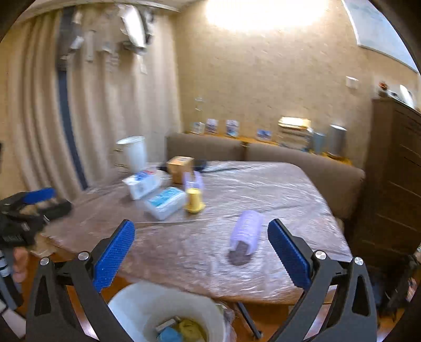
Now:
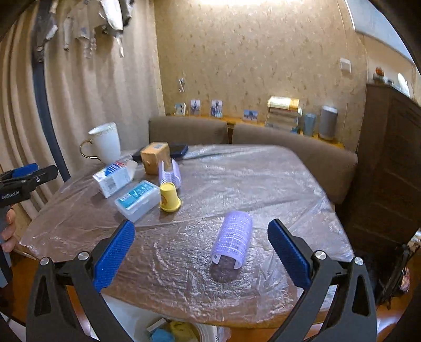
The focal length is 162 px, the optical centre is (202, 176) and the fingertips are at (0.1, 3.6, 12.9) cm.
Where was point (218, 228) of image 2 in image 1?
[234, 225]
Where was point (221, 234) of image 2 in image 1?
[237, 226]
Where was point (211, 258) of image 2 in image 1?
[228, 246]
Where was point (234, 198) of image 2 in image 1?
[248, 203]
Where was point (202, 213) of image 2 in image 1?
[221, 214]
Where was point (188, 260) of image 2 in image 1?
[209, 248]
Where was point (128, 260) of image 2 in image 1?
[156, 249]
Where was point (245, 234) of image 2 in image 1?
[255, 226]
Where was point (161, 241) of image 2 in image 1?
[186, 234]
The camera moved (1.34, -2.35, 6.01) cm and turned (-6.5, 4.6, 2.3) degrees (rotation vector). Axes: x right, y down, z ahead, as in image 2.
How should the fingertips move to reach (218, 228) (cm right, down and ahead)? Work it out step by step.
Same point in image 1: (234, 225)
Lens distortion: small
Without the rotation = (234, 225) rotated by (6.5, -4.6, -2.3) degrees = (221, 204)
Parallax in y = 204 - 228 = -24 px
Pixels from centre = 204 - 176 = 28 px
Depth = (focal length * move down - pixels from centre * move ahead) / parallax = (162 * (-2.35) - 28 * 6.01) / (-24) = (-380.7 - 168.28) / (-24) = -548.98 / (-24) = 22.9 cm
Right of the camera ~ 2.4 cm
Down from the camera ~ 7.7 cm
Offset = (right, down, depth) - fingertips = (2.4, 7.7, 22.9) - (0.1, 3.6, 12.9) = (2.3, 4.1, 10.0) cm
Is that point where the fingertips would close? no
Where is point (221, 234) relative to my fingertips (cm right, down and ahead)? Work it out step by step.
Same point in image 1: (237, 226)
Lens distortion: small
Without the rotation = (237, 226) rotated by (6.5, -4.6, -2.3) degrees = (224, 205)
Parallax in y = 205 - 234 = -29 px
Pixels from centre = 205 - 176 = 29 px
Depth = (focal length * move down - pixels from centre * move ahead) / parallax = (162 * (-2.35) - 29 * 6.01) / (-29) = (-380.7 - 174.29) / (-29) = -554.99 / (-29) = 19.1 cm
Right of the camera ~ 2.4 cm
Down from the camera ~ 7.1 cm
Offset = (right, down, depth) - fingertips = (2.4, 7.1, 19.1) - (0.1, 3.6, 12.9) = (2.3, 3.5, 6.2) cm
Is that point where the fingertips would close? no
